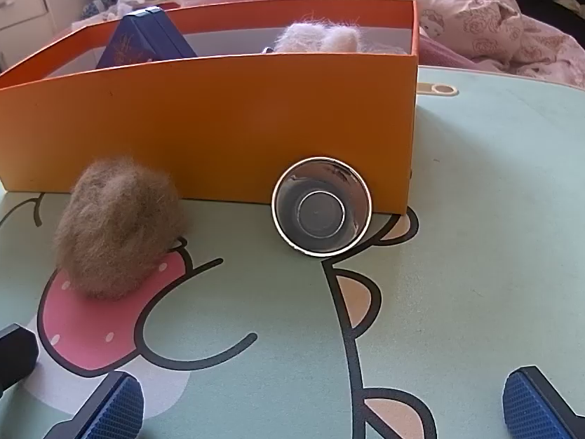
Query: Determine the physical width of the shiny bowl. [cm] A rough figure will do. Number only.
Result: 4
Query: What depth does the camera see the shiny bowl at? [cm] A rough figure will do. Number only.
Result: 17
